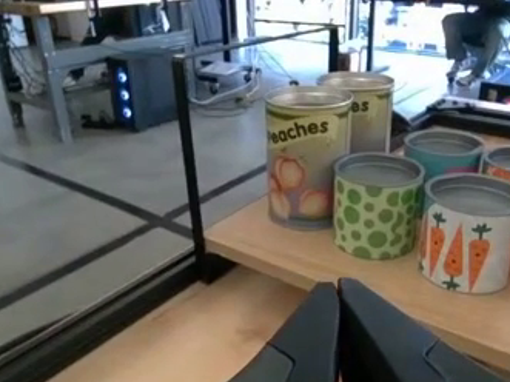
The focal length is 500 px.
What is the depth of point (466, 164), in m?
0.379
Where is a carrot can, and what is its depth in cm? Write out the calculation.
Location: (476, 204)
Edges: (466, 291), (479, 176)
Span in the image = sqrt((479 - 466)**2 + (291 - 176)**2) = 116 px
Actual span ~ 8.0 cm
Distance = focal length * actual span / span in the image = 500 * 8.0 / 116 = 34.5 cm
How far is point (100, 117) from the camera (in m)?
3.335
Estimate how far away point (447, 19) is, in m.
3.570
